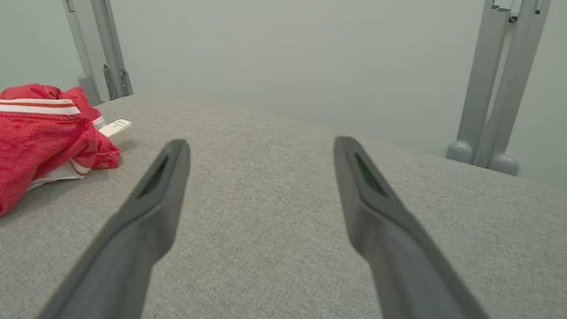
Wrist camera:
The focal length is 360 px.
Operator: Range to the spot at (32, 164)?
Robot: 0.311 meters
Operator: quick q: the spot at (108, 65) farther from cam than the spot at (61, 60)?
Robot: yes
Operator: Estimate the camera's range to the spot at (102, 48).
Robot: 1.061 meters
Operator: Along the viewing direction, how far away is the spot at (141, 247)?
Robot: 0.076 meters
